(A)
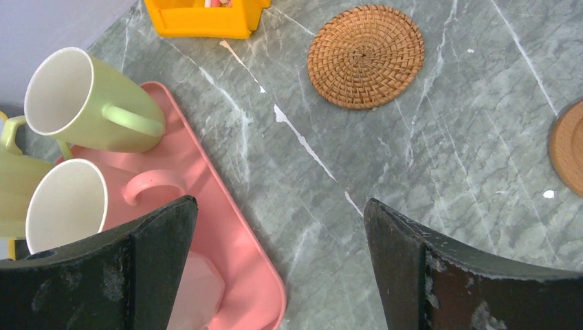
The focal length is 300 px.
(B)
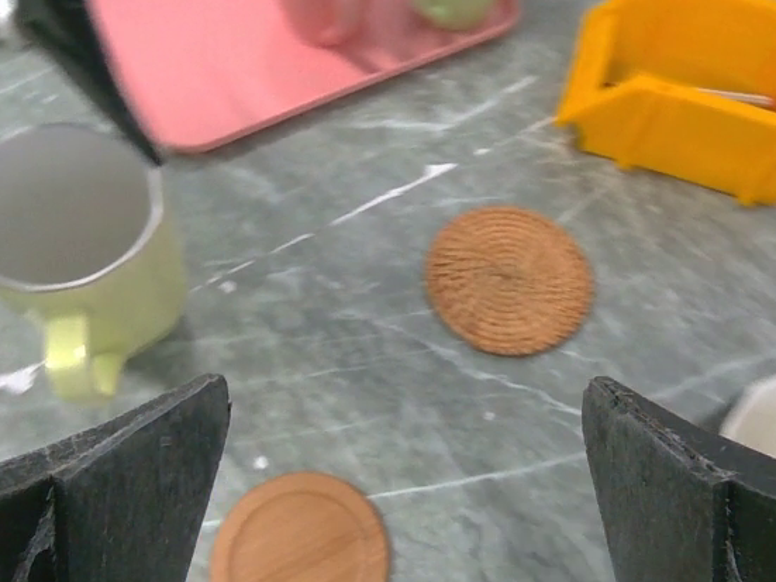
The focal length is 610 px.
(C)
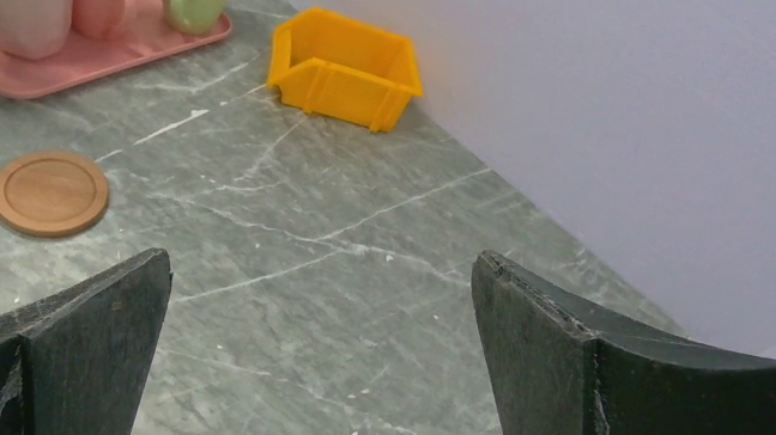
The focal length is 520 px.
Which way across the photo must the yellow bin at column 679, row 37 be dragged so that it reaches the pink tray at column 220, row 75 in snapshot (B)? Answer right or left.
Left
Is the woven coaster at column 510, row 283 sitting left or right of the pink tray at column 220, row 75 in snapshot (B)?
Right
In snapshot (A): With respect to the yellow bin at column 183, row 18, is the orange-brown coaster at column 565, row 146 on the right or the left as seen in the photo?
Right
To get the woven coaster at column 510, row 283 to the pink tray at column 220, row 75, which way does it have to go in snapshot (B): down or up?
Up
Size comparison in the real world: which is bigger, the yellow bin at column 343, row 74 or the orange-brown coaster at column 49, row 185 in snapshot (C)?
The yellow bin
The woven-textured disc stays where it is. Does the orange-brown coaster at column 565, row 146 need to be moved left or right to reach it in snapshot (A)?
Left
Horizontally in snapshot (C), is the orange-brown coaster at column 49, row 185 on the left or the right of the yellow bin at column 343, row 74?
Left
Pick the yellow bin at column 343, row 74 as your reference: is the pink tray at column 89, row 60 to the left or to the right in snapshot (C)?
Left
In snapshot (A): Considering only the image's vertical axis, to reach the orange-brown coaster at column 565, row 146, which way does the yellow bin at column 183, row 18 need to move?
Down
